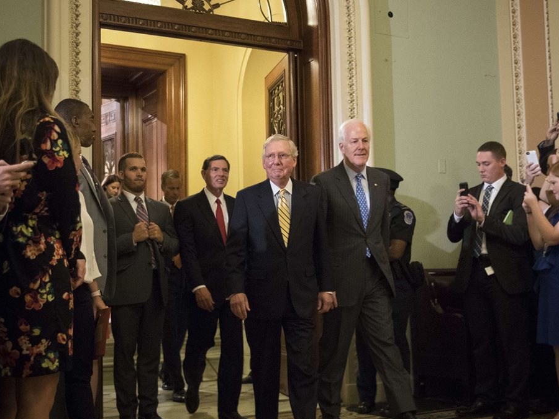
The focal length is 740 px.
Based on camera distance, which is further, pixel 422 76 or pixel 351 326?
pixel 422 76

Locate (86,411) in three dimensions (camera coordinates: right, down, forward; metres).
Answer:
(-0.73, 0.76, 2.83)

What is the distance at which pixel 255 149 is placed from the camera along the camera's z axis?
7915 millimetres

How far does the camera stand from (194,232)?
4.46m

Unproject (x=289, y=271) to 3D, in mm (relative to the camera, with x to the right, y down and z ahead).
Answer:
(46, 294, 3500)

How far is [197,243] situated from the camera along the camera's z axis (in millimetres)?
4465

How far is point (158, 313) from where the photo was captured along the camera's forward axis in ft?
13.8

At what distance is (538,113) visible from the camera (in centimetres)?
558

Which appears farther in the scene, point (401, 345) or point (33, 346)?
point (401, 345)

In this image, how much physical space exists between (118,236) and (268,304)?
111 centimetres

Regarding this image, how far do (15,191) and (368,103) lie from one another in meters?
3.42

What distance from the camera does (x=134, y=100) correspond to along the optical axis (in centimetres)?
869

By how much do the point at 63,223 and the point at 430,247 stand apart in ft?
12.1

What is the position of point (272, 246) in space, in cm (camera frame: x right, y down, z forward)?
(-3, 18, 353)

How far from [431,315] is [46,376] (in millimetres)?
3253

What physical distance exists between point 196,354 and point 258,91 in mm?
4097

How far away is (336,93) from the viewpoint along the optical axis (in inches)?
203

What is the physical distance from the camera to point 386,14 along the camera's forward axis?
5.36 meters

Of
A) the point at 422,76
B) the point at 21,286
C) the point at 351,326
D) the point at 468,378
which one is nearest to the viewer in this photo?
the point at 21,286

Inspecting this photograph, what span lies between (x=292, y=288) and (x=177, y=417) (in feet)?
4.92

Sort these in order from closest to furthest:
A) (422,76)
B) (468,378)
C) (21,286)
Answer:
(21,286) < (468,378) < (422,76)

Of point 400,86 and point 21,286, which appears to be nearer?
point 21,286

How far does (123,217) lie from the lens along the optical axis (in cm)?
418
